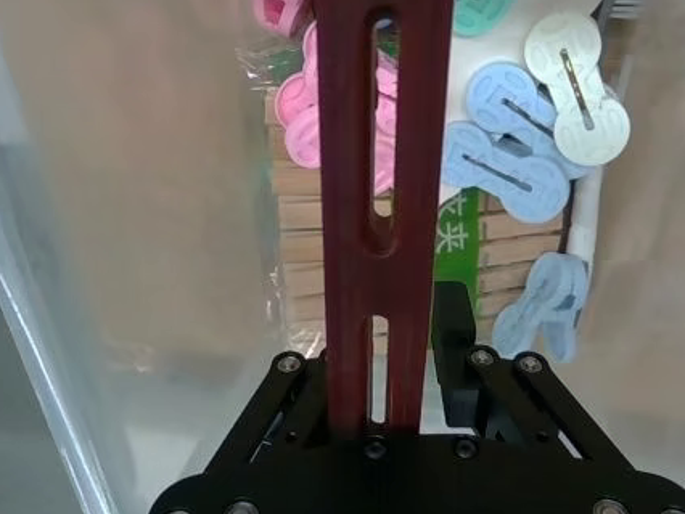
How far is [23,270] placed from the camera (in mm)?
164

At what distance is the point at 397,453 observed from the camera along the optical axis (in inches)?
4.84

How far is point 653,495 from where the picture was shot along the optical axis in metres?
0.112

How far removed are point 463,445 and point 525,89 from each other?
5.41 inches

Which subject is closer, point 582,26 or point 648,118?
point 582,26

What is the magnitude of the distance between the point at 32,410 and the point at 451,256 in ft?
4.531

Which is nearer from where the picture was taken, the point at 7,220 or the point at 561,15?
the point at 7,220

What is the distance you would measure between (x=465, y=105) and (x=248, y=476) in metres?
0.156

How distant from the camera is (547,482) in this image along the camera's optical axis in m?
0.115

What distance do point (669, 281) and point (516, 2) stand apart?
159mm

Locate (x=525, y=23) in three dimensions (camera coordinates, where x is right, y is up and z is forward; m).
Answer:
(0.062, 0.079, 0.208)

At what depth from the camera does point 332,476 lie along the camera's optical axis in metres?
0.119

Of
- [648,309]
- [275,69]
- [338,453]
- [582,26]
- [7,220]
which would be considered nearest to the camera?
[338,453]

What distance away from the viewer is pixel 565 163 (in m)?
0.220

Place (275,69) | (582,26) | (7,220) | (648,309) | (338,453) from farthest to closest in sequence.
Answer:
(648,309), (275,69), (582,26), (7,220), (338,453)

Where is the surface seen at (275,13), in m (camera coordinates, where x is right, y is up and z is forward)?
(-0.024, 0.089, 0.228)

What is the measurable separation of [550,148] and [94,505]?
0.631ft

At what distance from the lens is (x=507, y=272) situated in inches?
10.23

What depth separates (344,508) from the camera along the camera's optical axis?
4.42 inches

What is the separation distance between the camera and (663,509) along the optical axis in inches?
4.31

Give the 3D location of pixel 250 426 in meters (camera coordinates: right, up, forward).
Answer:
(-0.020, -0.037, 0.141)

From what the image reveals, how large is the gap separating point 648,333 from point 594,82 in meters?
0.153

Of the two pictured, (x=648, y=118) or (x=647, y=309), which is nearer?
(x=648, y=118)
